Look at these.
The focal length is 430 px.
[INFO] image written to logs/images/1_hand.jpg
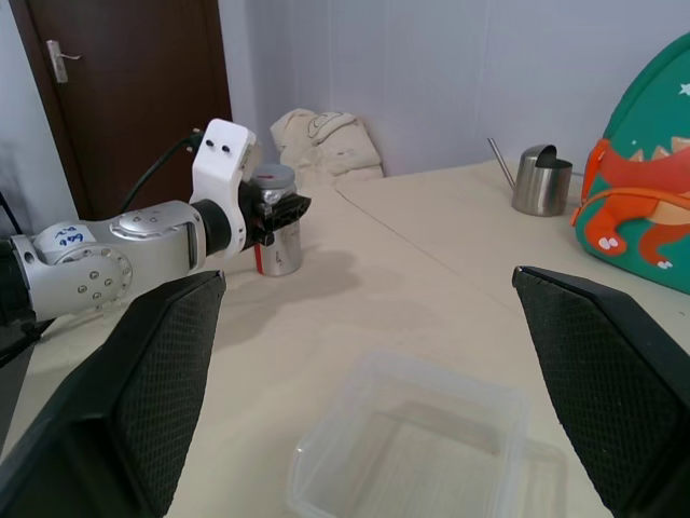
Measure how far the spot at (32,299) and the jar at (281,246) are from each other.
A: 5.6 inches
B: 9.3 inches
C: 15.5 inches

B: 9.3 inches

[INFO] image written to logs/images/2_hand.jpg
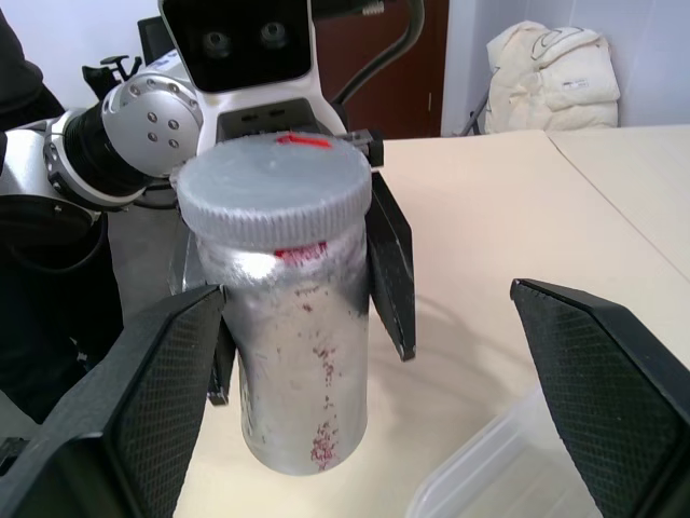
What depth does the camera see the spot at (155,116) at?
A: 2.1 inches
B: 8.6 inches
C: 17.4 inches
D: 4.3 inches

B: 8.6 inches

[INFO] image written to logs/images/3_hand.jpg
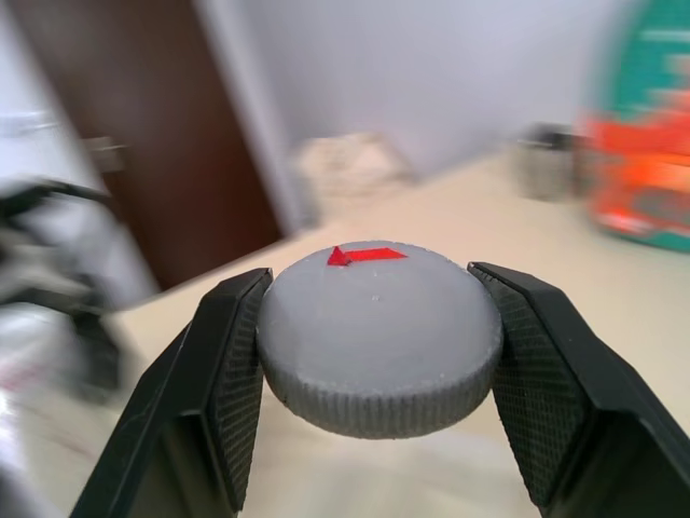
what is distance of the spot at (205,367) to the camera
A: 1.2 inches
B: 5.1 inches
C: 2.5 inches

C: 2.5 inches

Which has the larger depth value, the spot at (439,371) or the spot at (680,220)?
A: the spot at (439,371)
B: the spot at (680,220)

B: the spot at (680,220)

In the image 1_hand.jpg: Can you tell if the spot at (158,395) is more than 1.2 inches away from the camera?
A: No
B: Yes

B: Yes

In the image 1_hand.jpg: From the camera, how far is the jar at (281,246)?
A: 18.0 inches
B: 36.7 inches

A: 18.0 inches

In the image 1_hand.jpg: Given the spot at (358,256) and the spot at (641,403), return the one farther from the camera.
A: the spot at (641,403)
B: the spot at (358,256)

B: the spot at (358,256)

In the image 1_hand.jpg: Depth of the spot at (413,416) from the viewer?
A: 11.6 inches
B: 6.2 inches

A: 11.6 inches

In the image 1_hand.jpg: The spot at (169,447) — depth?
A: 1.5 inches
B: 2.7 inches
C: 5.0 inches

B: 2.7 inches

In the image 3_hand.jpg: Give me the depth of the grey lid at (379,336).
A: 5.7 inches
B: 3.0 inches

B: 3.0 inches

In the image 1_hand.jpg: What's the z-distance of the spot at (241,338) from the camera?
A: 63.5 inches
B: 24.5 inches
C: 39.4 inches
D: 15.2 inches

D: 15.2 inches

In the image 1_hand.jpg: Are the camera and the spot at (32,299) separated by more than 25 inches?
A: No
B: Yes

A: No

